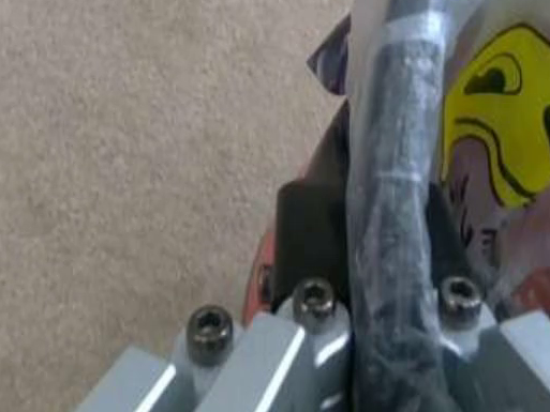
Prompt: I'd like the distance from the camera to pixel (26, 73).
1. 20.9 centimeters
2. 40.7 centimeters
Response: 2

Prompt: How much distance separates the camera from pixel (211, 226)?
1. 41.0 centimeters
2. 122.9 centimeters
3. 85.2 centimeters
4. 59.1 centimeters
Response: 1

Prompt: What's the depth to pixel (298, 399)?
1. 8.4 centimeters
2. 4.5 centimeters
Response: 1

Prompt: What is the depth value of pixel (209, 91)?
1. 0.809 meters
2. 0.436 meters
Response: 2

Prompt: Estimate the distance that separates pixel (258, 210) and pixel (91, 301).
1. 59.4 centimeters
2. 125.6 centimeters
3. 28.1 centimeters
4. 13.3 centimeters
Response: 4

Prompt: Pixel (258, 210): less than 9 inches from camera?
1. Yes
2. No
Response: 2

